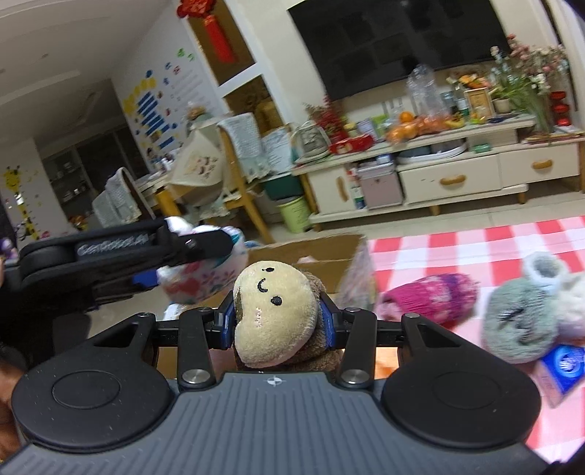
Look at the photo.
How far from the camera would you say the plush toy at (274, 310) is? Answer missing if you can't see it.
0.10 m

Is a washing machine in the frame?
No

